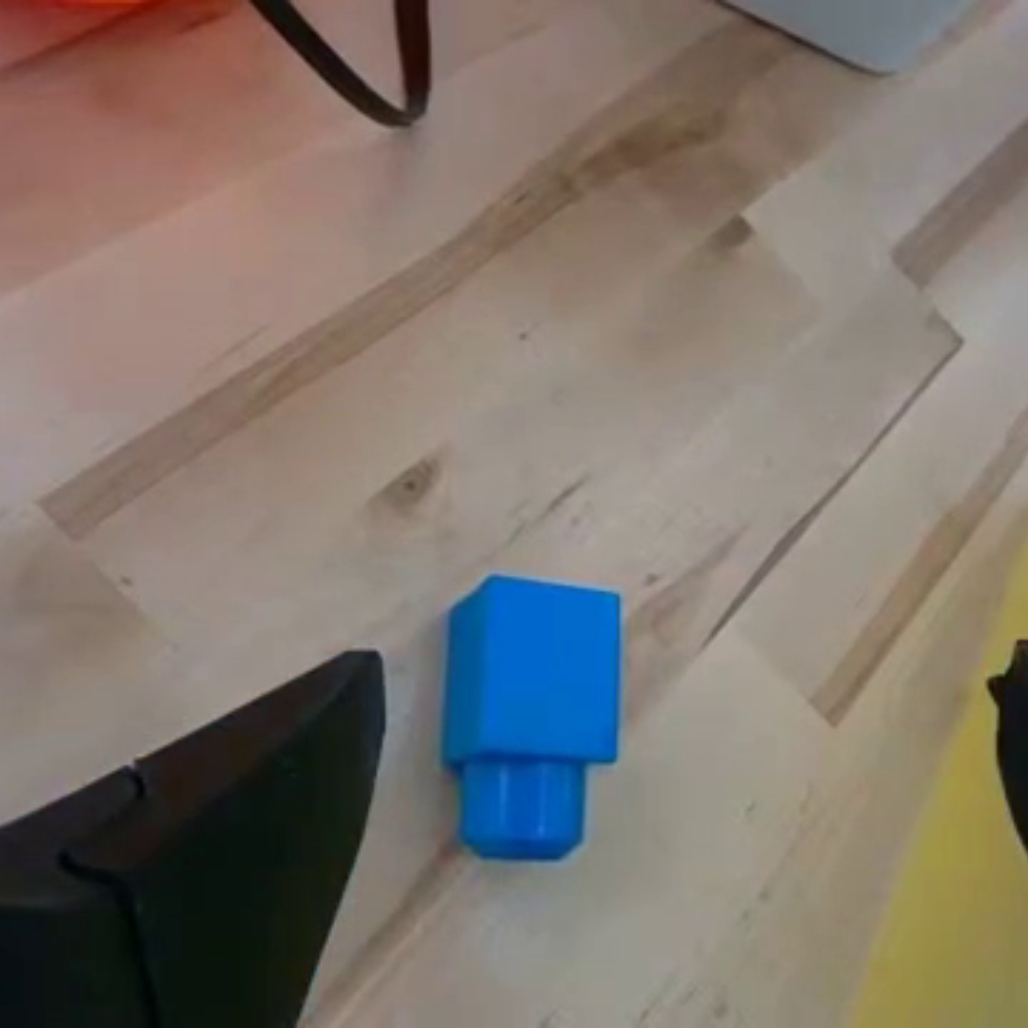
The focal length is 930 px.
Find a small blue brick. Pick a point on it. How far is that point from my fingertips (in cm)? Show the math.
Where the fingertips would meet: pixel (687, 685), depth: about 11.0 cm
Small blue brick: pixel (532, 629), depth: about 20.2 cm
Ahead = object depth - fingertip depth = 20.2 - 11.0 = 9.2 cm
Right of the fingertips: about -2.5 cm
Down from the fingertips: about 0.4 cm
Distance = sqrt(ahead^2 + right^2 + down^2) = sqrt(9.2^2 + (-2.5)^2 + 0.4^2) = 9.5 cm
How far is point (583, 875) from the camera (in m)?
0.221
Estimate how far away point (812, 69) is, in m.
0.355
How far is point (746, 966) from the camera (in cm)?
22.9
